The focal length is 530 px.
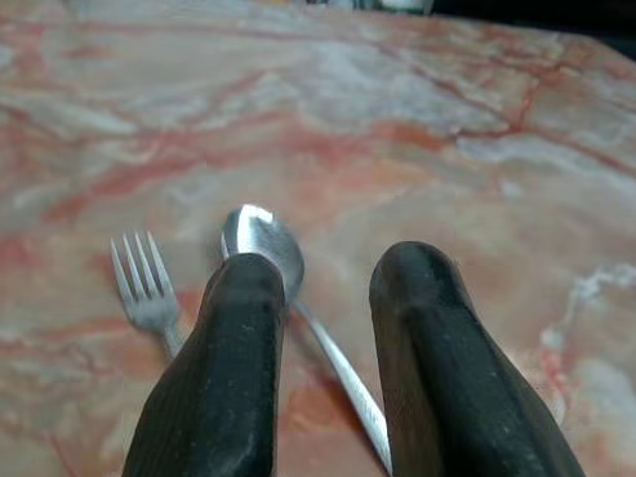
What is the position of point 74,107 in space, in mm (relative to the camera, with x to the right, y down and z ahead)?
(-180, -97, 376)

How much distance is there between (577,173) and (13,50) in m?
0.48

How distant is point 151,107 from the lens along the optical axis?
394 millimetres

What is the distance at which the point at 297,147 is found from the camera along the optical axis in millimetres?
381

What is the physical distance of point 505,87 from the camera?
55.5cm

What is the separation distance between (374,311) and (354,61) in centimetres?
48.2

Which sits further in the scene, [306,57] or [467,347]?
[306,57]

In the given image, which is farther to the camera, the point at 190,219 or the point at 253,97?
the point at 253,97

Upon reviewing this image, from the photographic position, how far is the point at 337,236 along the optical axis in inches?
12.03

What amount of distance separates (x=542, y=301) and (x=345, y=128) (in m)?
0.20

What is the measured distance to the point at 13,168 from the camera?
1.009ft

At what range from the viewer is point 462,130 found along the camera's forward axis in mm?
449

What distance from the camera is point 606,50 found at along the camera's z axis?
0.75 m

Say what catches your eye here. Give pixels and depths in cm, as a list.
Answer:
- silver spoon (258, 233): 26.2 cm
- silver fork (139, 281): 25.0 cm

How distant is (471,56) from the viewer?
62.3 cm

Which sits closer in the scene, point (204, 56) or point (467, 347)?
point (467, 347)

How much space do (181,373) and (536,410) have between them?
4.4 centimetres

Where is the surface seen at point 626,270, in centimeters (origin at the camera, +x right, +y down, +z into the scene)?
(19.1, 2.0, 32.8)
